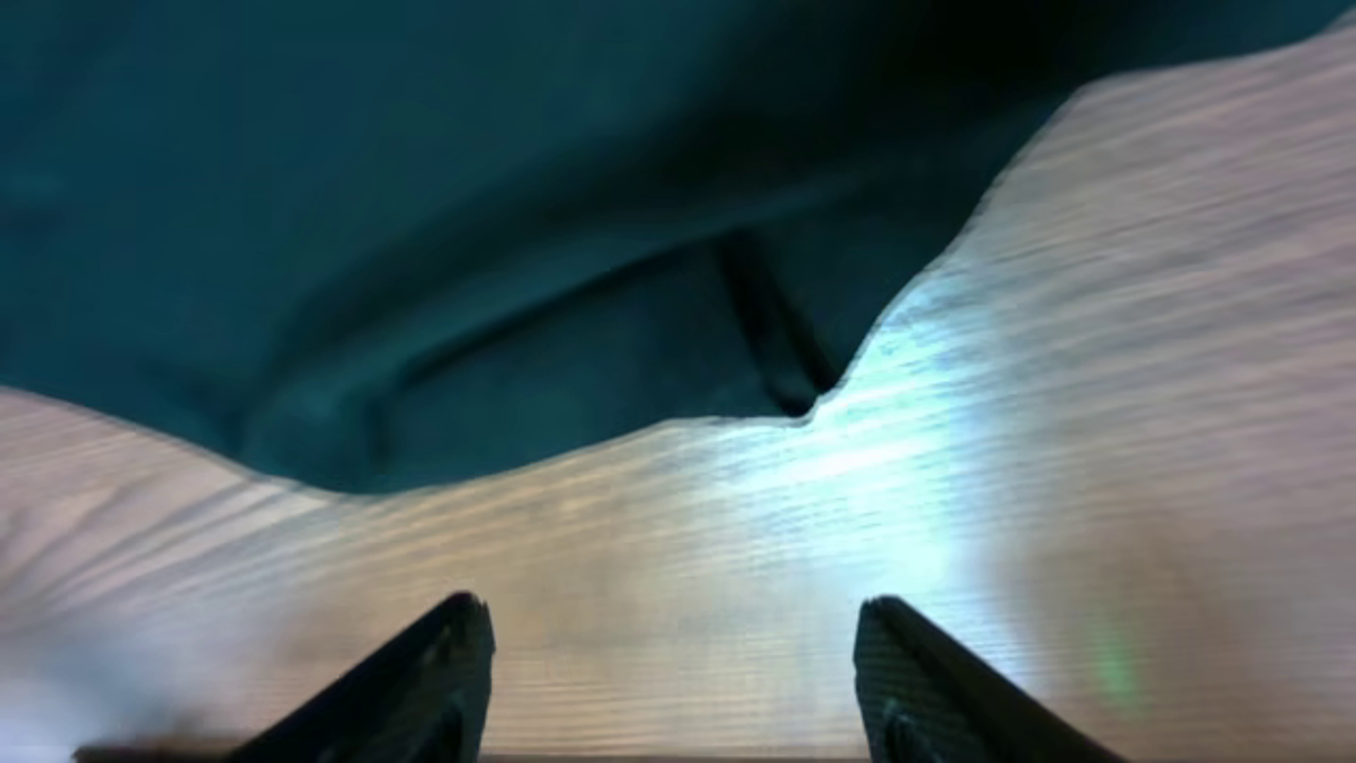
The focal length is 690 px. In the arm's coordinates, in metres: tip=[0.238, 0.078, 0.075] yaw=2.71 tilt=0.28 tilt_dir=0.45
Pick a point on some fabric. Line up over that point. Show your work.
Fabric: at (426, 236)
Going straight down, the gripper lands at: (738, 323)
Gap right in the picture ≈ -0.077 m
Gap up in the picture ≈ 0.012 m
Picture right, in the arm's axes = (cos(yaw), sin(yaw)) = (cos(2.71), sin(2.71)) = (-0.908, 0.418)
Picture up, in the arm's axes = (-sin(yaw), cos(yaw)) = (-0.418, -0.908)
Move = gap right × picture right + gap up × picture up = -0.077 × (-0.908, 0.418) + 0.012 × (-0.418, -0.908) = (0.065, -0.043) m
Goal = tip + move = (0.238, 0.078) + (0.065, -0.043) = (0.303, 0.035) m
Length of the move = √(0.065² + (-0.043)²) = 0.078 m
Already lined up (within 0.02 m)? 0.078 ≥ 0.02, so no
